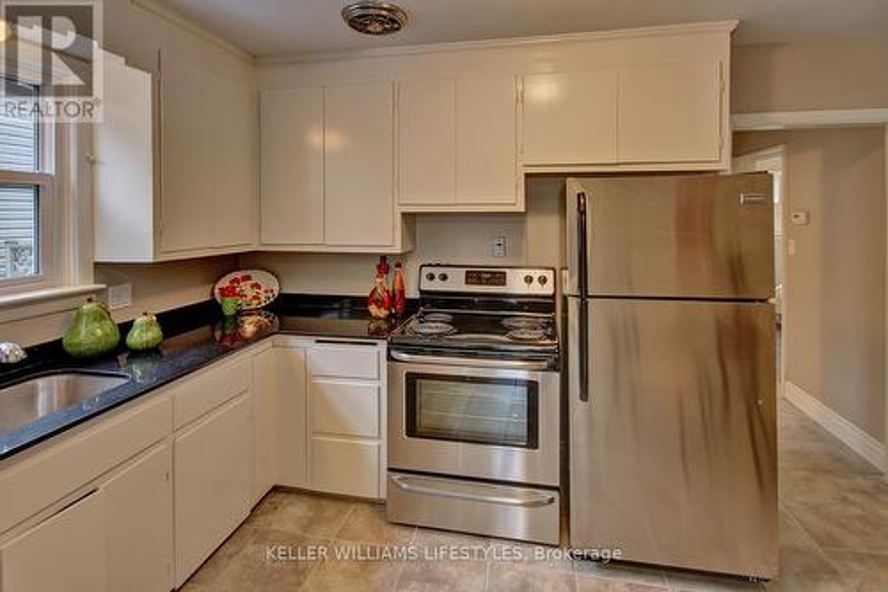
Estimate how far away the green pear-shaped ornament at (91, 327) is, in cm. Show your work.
Edges: (91, 297), (91, 357)
Actual span ≈ 22.6 cm
Span in pixels = 357 - 297 = 60 px
Focal length ≈ 540 px
Distance = focal length * actual span / span in pixels = 540 * 22.6 / 60 = 203.4 cm
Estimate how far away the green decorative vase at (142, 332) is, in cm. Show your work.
Edges: (144, 312), (144, 351)
Actual span ≈ 15.5 cm
Span in pixels = 351 - 312 = 39 px
Distance = focal length * actual span / span in pixels = 540 * 15.5 / 39 = 214.6 cm
